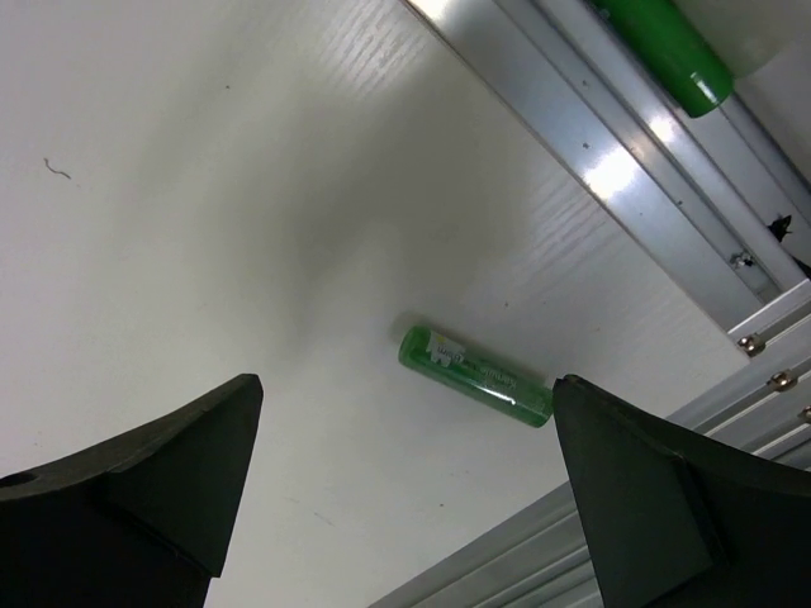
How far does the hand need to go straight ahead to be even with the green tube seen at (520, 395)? 0.029 m
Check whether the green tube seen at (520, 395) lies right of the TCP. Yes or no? Yes
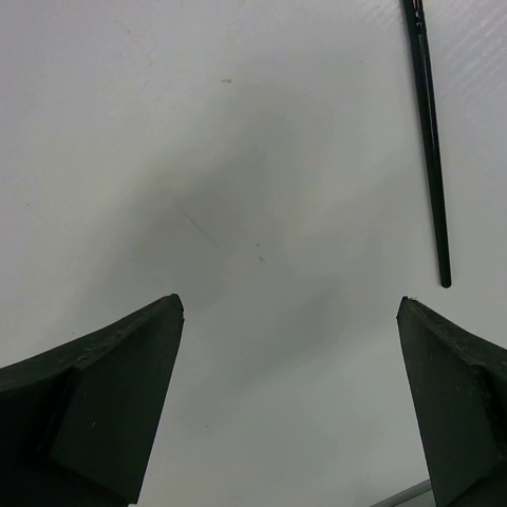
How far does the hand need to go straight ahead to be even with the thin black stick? 0.100 m
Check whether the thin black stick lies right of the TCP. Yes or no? Yes
